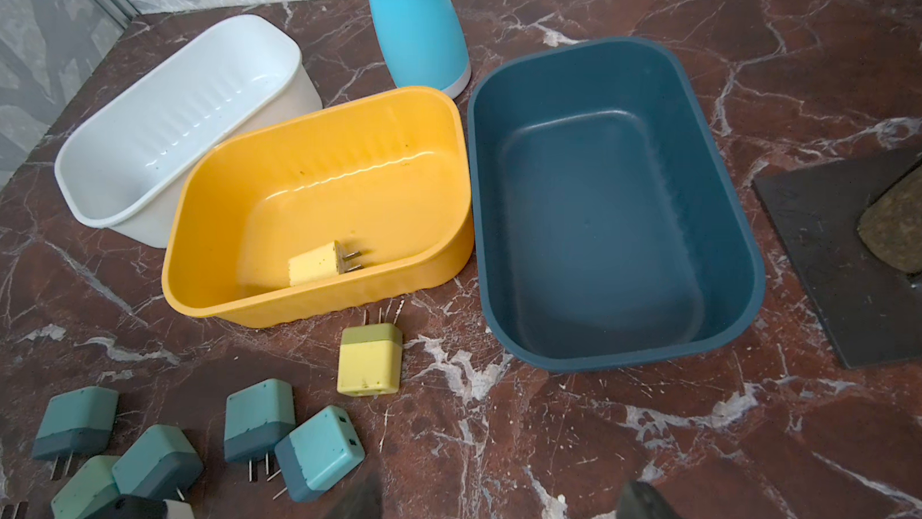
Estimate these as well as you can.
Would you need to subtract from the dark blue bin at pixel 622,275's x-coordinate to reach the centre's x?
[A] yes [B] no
[A] yes
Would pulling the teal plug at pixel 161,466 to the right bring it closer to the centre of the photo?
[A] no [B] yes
[B] yes
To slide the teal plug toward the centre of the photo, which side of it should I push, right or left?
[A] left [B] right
[A] left
